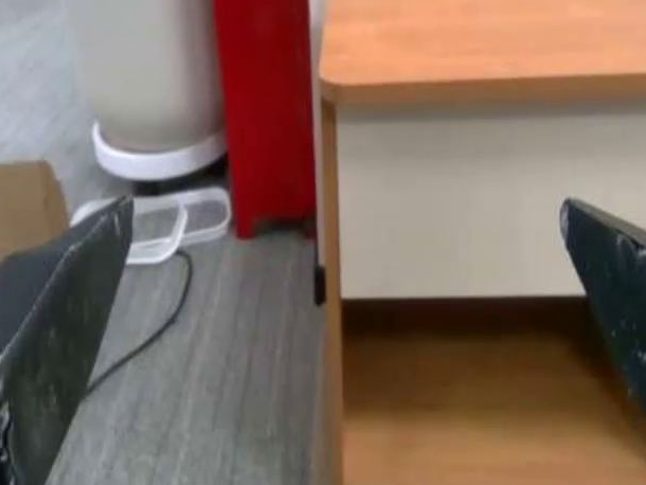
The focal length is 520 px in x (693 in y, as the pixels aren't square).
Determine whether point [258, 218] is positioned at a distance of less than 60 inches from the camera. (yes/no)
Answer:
Yes.
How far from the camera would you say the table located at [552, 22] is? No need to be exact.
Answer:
45 centimetres.
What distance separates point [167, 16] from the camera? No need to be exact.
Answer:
95 centimetres.
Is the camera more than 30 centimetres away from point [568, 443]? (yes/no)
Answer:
Yes.
